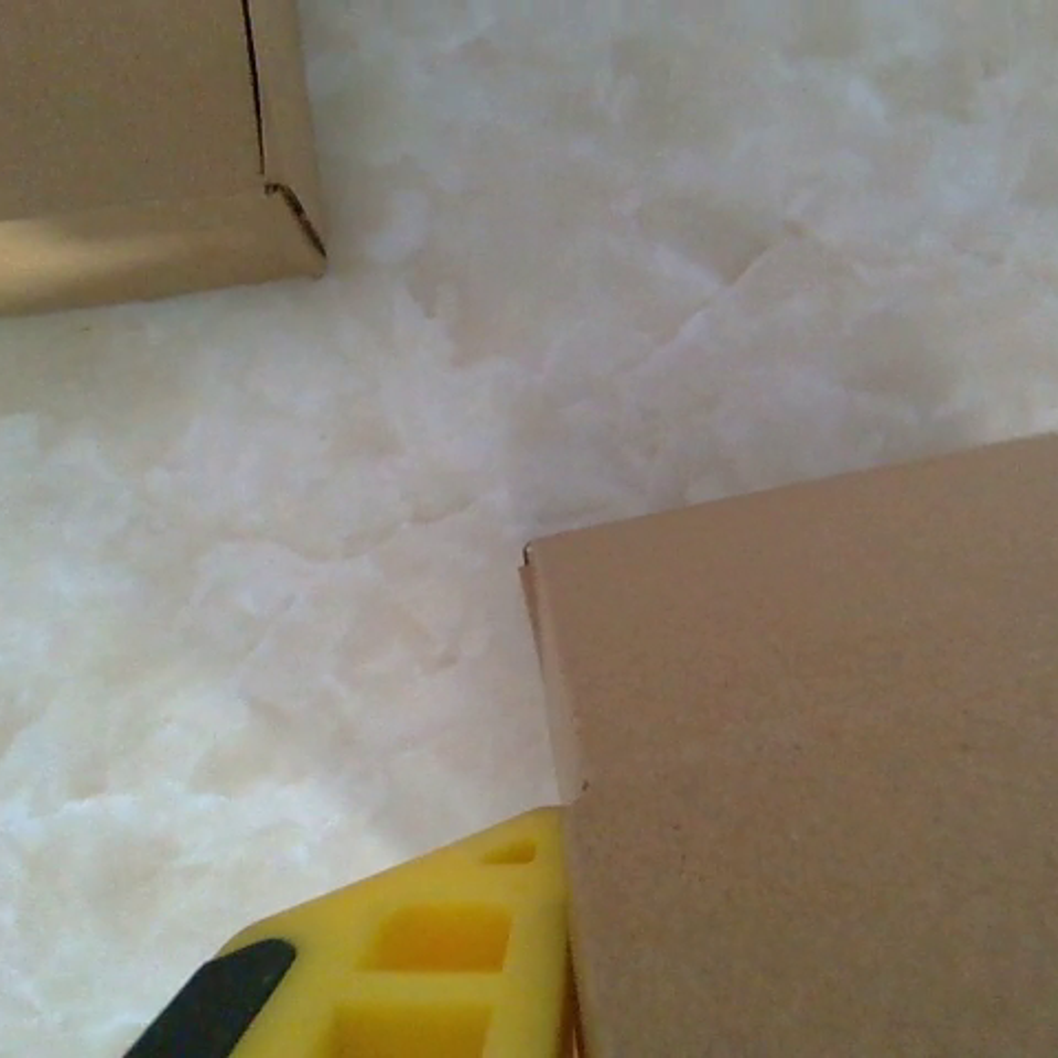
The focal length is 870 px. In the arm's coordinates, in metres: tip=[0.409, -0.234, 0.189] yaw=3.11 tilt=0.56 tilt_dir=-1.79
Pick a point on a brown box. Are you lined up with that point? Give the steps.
Brown box: at (933, 748)
Where the gripper would land: (532, 702)
Gap right in the picture ≈ 0.033 m
Gap up in the picture ≈ 0.013 m, ignoring height (the point only appears below the landing spot because of the viewpoint)
Picture right, in the arm's axes = (cos(yaw), sin(yaw)) = (cos(3.11), sin(3.11)) = (-1.000, 0.032)
Picture up, in the arm's axes = (-sin(yaw), cos(yaw)) = (-0.032, -1.000)
Move = gap right * picture right + gap up * picture up = 0.033 * (-1.000, 0.032) + 0.013 * (-0.032, -1.000) = (-0.033, -0.012) m
Target = tip + move = (0.409, -0.234) + (-0.033, -0.012) = (0.376, -0.246) m
Distance to move = sqrt((-0.033)^2 + (-0.012)^2) = 0.035 m
Lined up (within 0.02 m)? 0.035 >= 0.02, so no
